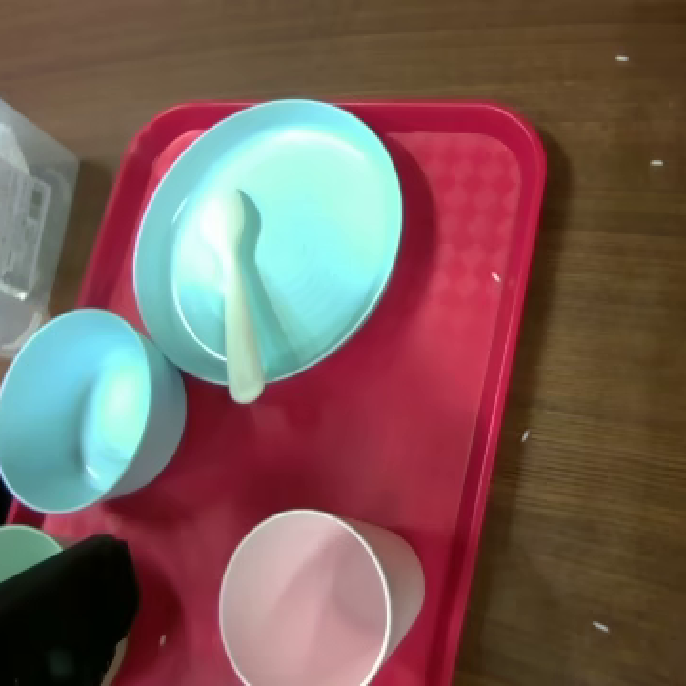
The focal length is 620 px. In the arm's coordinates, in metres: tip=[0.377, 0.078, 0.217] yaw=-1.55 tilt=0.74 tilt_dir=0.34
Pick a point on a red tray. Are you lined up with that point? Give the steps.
Red tray: at (363, 441)
Going straight down, the gripper lands at: (547, 528)
Offset right in the picture ≈ -0.099 m
Offset up in the picture ≈ 0.046 m
Picture right, in the arm's axes = (cos(yaw), sin(yaw)) = (cos(-1.55), sin(-1.55)) = (0.021, -1.000)
Picture up, in the arm's axes = (-sin(yaw), cos(yaw)) = (1.000, 0.021)
Move = offset right * picture right + offset up * picture up = -0.099 * (0.021, -1.000) + 0.046 * (1.000, 0.021) = (0.044, 0.100) m
Goal = tip + move = (0.377, 0.078) + (0.044, 0.100) = (0.421, 0.178) m
Length of the move = sqrt(0.044^2 + 0.100^2) = 0.109 m
Lined up (within 0.02 m)? 0.109 >= 0.02, so no
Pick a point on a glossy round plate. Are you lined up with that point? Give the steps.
Glossy round plate: at (292, 151)
Going straight down, the gripper lands at: (547, 528)
Offset right in the picture ≈ -0.153 m
Offset up in the picture ≈ 0.234 m
Picture right, in the arm's axes = (cos(yaw), sin(yaw)) = (cos(-1.55), sin(-1.55)) = (0.021, -1.000)
Picture up, in the arm's axes = (-sin(yaw), cos(yaw)) = (1.000, 0.021)
Move = offset right * picture right + offset up * picture up = -0.153 * (0.021, -1.000) + 0.234 * (1.000, 0.021) = (0.231, 0.158) m
Goal = tip + move = (0.377, 0.078) + (0.231, 0.158) = (0.608, 0.236) m
Length of the move = sqrt(0.231^2 + 0.158^2) = 0.280 m
Lined up (within 0.02 m)? 0.280 >= 0.02, so no
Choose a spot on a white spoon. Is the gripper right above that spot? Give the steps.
White spoon: at (223, 210)
Going straight down, the gripper lands at: (547, 528)
Offset right in the picture ≈ -0.199 m
Offset up in the picture ≈ 0.197 m
Picture right, in the arm's axes = (cos(yaw), sin(yaw)) = (cos(-1.55), sin(-1.55)) = (0.021, -1.000)
Picture up, in the arm's axes = (-sin(yaw), cos(yaw)) = (1.000, 0.021)
Move = offset right * picture right + offset up * picture up = -0.199 * (0.021, -1.000) + 0.197 * (1.000, 0.021) = (0.193, 0.203) m
Goal = tip + move = (0.377, 0.078) + (0.193, 0.203) = (0.570, 0.281) m
Length of the move = sqrt(0.193^2 + 0.203^2) = 0.280 m
Lined up (within 0.02 m)? 0.280 >= 0.02, so no
